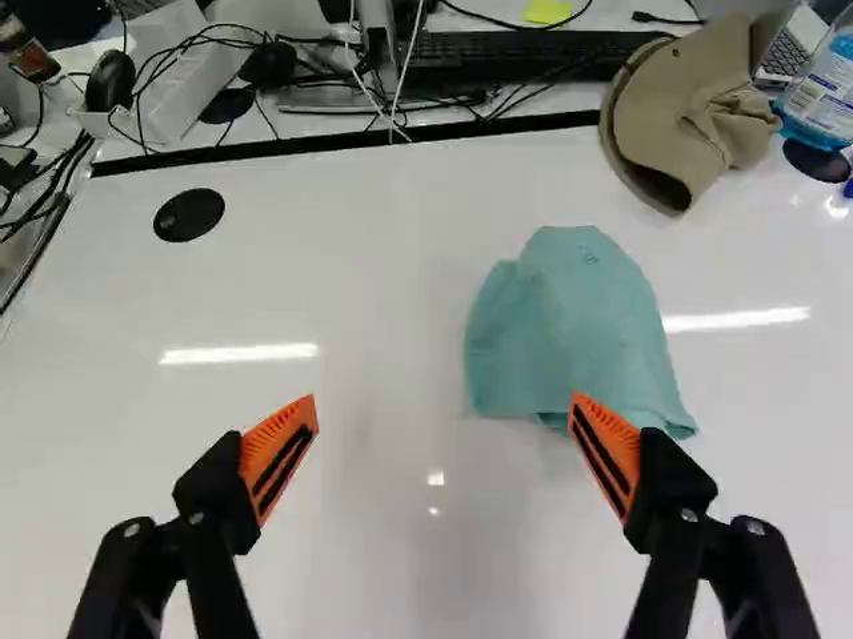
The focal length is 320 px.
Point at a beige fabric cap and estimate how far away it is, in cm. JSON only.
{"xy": [693, 108], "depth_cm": 38.3}
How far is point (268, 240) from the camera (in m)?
0.365
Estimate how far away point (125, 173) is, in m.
0.422
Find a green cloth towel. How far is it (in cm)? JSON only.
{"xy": [573, 326], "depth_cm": 24.7}
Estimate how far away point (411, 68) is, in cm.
43.2
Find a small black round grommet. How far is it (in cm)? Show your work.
Pixel: (188, 214)
Opposite edges: (154, 232), (222, 198)
Size in pixels = √((222 - 154)² + (232 - 198)²) = 76 px
Physical size ≈ 8.8 cm
Depth = focal length · physical size / size in pixels = 320 · 8.8 / 76 = 37.1 cm
